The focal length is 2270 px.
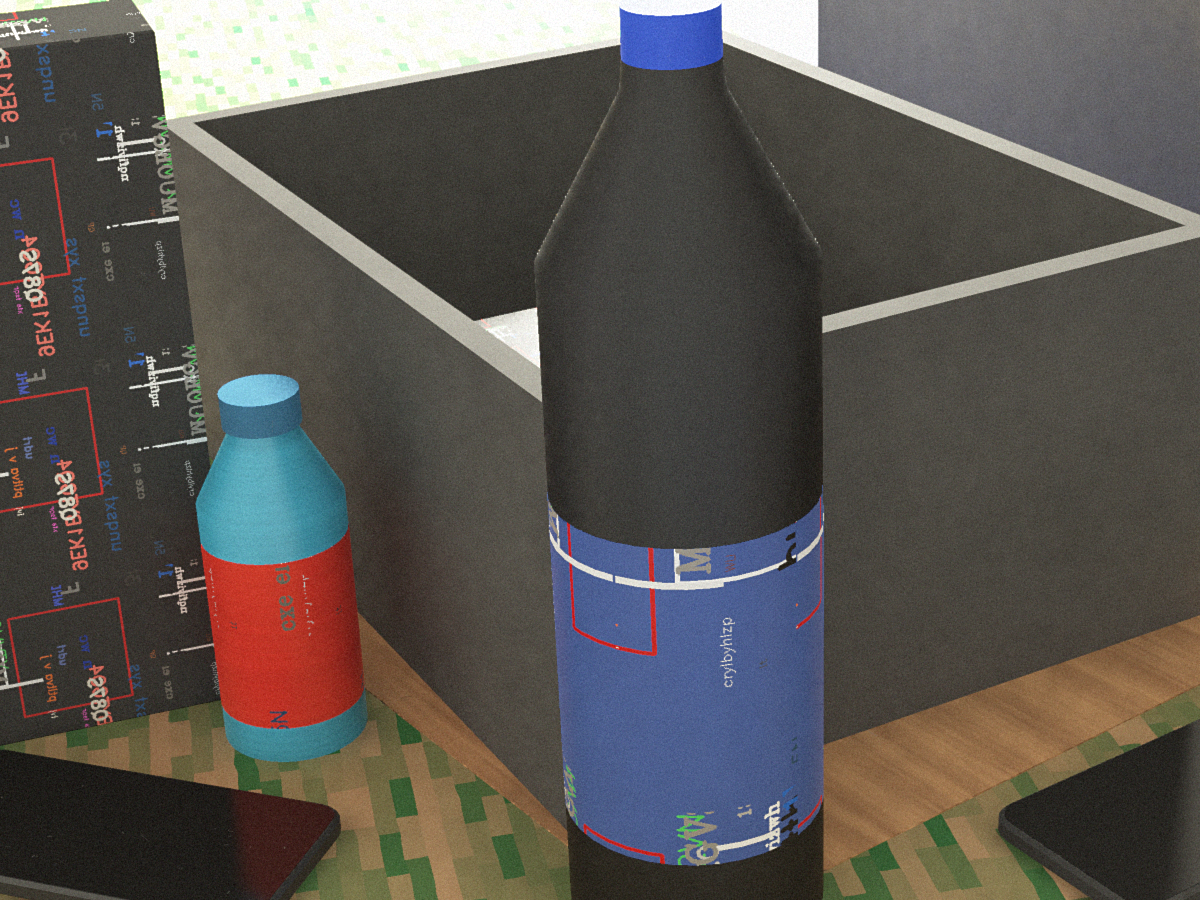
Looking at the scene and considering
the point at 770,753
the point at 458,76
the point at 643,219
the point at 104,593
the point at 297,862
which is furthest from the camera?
the point at 458,76

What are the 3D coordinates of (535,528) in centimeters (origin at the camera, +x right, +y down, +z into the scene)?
(-2.2, 2.7, 78.4)

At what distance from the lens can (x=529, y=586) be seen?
80.1cm

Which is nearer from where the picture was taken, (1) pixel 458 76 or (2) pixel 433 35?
(1) pixel 458 76

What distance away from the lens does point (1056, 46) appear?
1.830m

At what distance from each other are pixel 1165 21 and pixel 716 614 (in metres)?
1.062

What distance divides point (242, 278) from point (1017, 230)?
34.2 cm

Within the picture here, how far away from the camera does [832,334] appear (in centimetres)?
80.0

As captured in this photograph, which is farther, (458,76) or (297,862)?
(458,76)

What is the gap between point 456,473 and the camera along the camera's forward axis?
838 millimetres

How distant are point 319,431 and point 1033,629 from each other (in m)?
0.310

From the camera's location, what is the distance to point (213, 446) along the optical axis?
1.123 meters

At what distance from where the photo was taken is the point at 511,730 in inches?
33.49

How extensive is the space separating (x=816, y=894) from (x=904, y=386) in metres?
0.186

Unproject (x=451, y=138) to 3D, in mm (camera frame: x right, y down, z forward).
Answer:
(-74, -156, 1138)

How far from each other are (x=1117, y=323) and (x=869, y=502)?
4.81 inches

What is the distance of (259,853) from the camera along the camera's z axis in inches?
31.77

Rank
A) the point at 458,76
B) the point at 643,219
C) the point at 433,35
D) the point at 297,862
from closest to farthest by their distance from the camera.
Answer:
1. the point at 643,219
2. the point at 297,862
3. the point at 458,76
4. the point at 433,35

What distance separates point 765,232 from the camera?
0.663 metres

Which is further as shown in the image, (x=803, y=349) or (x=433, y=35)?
(x=433, y=35)

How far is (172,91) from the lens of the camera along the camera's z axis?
175.6cm

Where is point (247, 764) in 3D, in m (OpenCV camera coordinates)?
(-0.136, 0.121, 0.876)

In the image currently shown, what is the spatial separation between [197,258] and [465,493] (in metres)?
0.294
